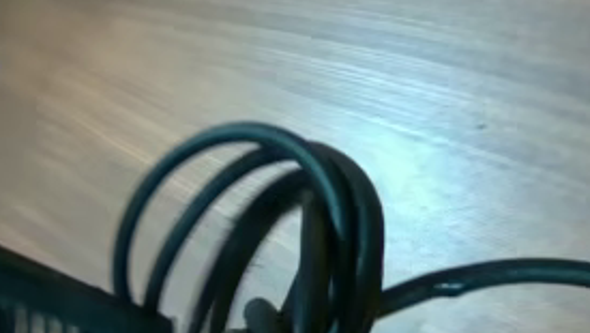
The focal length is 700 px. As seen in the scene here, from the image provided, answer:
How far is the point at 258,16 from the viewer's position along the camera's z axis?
52.3 cm

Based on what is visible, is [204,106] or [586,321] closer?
[586,321]

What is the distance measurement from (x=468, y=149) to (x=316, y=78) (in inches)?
5.02

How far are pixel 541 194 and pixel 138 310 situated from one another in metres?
0.23

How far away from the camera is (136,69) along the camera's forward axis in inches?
23.09

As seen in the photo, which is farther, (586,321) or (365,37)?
(365,37)

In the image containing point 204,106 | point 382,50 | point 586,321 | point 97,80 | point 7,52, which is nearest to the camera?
point 586,321

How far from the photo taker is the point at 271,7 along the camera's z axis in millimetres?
518

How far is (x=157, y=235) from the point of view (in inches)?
19.51

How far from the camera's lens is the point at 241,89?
1.652ft

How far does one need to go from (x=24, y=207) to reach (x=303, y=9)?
304 mm

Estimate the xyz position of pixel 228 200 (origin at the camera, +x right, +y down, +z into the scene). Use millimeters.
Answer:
(-44, 23, 461)

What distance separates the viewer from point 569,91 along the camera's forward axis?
360 mm

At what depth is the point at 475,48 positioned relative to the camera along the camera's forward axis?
403 mm

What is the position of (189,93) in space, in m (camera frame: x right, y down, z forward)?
(-0.080, -0.056, 0.535)

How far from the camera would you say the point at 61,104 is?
0.63 meters

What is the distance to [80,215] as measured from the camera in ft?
1.83

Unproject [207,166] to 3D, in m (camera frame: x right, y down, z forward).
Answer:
(-0.061, 0.000, 0.485)

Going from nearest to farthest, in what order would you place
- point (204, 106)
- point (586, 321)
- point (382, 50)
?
point (586, 321)
point (382, 50)
point (204, 106)

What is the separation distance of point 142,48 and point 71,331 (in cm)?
43.8

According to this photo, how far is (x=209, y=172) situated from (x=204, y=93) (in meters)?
0.07

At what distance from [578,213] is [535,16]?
4.69 inches

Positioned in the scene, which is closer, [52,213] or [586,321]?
[586,321]
